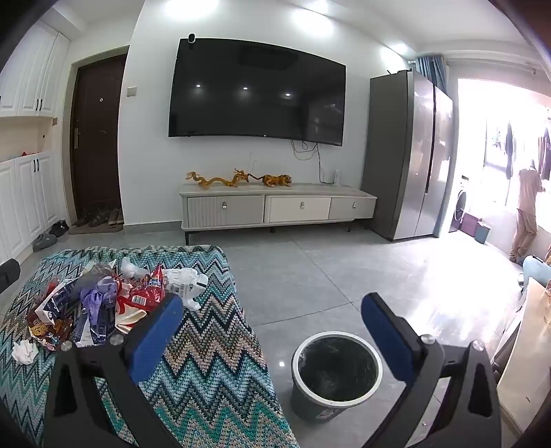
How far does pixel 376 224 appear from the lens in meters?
1.996

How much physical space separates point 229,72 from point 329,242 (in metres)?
1.636

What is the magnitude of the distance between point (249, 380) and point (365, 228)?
2.199 m

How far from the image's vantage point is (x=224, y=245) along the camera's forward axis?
156.8cm

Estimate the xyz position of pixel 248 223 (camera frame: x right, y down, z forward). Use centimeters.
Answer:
(-18.4, -7.2, 162.5)

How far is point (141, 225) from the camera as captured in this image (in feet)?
5.286

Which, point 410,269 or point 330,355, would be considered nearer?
point 330,355

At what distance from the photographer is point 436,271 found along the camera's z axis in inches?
53.53

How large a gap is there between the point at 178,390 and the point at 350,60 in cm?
258.1

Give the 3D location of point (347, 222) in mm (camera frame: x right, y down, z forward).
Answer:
(798, -107, 2155)

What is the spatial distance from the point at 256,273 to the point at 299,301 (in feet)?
1.088

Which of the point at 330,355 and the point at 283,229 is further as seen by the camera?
the point at 283,229

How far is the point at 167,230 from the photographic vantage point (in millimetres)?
1708

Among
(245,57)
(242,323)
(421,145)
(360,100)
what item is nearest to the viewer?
(242,323)

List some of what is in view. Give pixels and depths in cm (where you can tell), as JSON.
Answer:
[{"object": "TV cabinet", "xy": [276, 207], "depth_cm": 165.2}, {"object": "person", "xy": [525, 214]}, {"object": "grey trash bin", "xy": [336, 374], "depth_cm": 55.3}, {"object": "grey fridge", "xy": [410, 155], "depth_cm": 149.0}, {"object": "large TV", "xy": [257, 93], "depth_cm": 143.4}]

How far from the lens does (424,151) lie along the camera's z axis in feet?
5.013

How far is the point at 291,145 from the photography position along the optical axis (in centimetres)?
176.6

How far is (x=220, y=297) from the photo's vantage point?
0.378 metres
